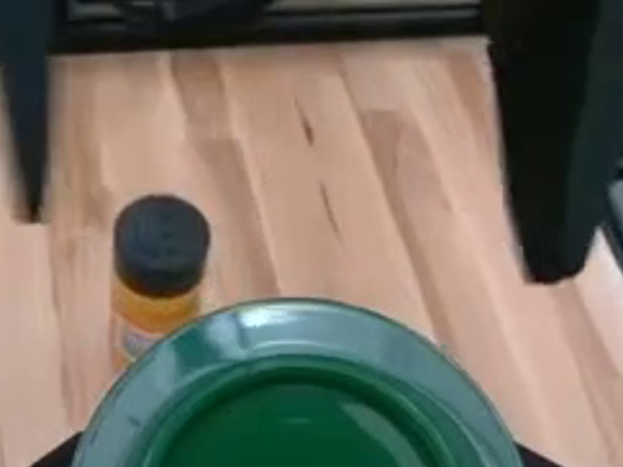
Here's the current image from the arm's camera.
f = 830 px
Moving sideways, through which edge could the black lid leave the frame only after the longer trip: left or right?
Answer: Right.
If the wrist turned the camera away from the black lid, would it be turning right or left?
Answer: Right.
